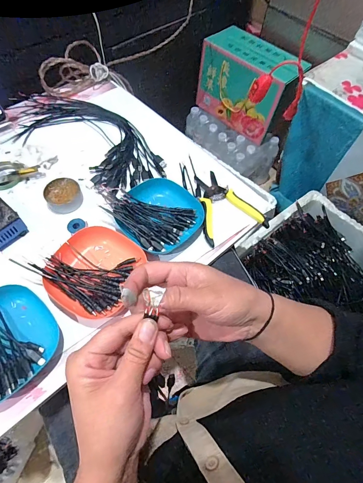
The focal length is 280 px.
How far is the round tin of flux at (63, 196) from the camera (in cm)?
51.7
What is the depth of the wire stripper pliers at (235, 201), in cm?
52.9
